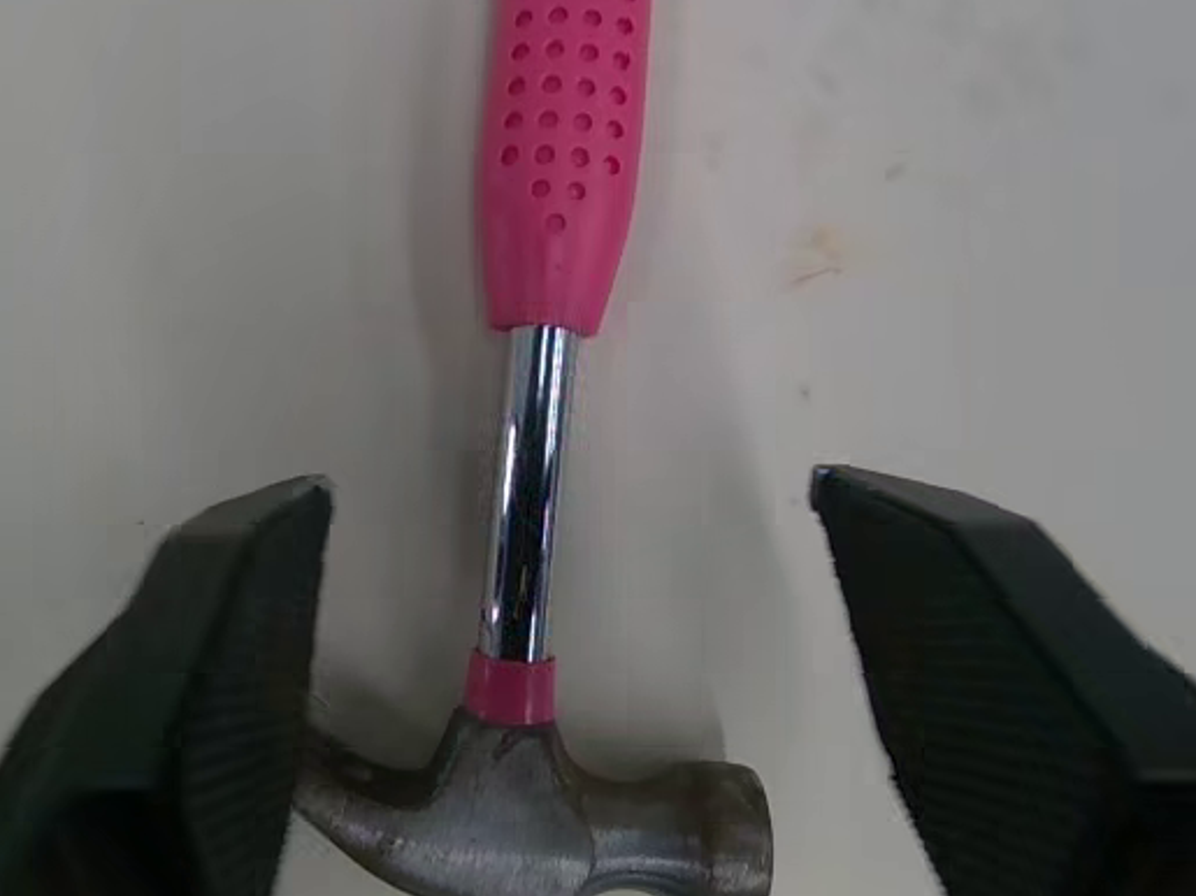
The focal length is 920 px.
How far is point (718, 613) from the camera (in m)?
0.123
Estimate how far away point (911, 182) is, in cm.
13.1
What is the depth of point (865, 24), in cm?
13.2
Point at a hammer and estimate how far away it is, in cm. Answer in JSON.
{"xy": [502, 832], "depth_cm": 10.9}
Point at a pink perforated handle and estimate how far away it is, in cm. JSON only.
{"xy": [563, 124], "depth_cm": 11.9}
